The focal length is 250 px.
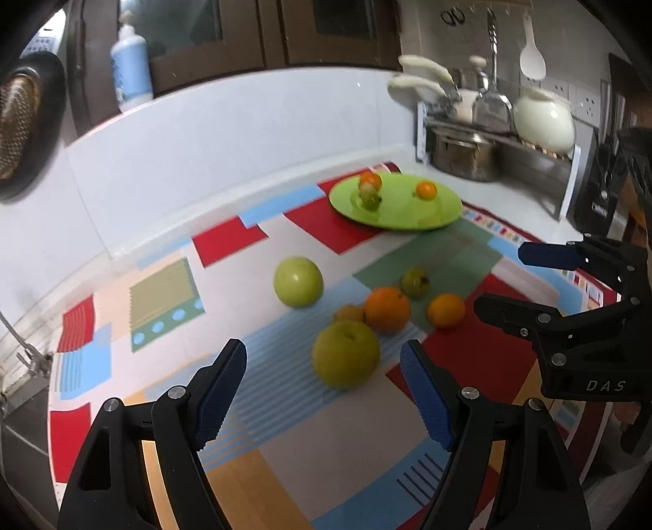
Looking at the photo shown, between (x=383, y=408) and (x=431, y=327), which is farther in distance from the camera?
(x=431, y=327)

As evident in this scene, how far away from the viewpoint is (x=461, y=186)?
456 mm

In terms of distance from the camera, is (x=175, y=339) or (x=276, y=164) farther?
(x=276, y=164)

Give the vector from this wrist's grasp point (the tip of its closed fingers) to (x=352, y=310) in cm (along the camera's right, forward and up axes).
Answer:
(2.5, 8.0, 0.6)

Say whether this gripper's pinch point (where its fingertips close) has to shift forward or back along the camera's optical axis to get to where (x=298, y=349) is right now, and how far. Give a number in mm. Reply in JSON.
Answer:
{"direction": "forward", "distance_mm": 81}

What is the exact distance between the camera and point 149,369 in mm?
198

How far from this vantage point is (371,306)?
0.200m

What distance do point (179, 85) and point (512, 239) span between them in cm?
59.4

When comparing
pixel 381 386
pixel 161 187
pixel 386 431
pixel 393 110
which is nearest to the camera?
pixel 386 431

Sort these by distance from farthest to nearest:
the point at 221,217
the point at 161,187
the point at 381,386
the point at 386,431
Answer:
the point at 221,217
the point at 161,187
the point at 381,386
the point at 386,431

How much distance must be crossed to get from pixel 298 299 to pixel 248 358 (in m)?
0.071

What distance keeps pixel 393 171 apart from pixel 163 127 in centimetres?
44.5

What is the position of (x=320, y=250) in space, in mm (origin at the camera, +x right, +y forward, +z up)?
(-4, 318, 33)

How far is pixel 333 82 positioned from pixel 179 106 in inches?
11.02

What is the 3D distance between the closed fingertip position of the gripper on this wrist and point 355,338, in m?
0.040

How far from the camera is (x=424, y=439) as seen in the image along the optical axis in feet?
0.456

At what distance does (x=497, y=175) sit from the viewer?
462 mm

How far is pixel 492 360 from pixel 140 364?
0.345 m

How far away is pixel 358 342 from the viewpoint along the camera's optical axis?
16.1 centimetres

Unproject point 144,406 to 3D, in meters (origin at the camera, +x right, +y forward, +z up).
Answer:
(-0.062, 0.061, -0.045)

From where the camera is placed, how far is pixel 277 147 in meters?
0.390

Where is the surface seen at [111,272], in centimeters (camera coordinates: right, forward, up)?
(-34.6, 29.9, 0.7)

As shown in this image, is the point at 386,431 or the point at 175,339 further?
the point at 175,339

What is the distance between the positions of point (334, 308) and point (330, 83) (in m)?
0.412

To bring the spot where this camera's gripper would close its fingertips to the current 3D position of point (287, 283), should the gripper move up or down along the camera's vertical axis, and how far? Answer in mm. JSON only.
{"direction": "up", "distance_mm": 29}

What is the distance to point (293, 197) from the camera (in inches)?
16.73

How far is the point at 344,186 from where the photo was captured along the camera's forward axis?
432 millimetres
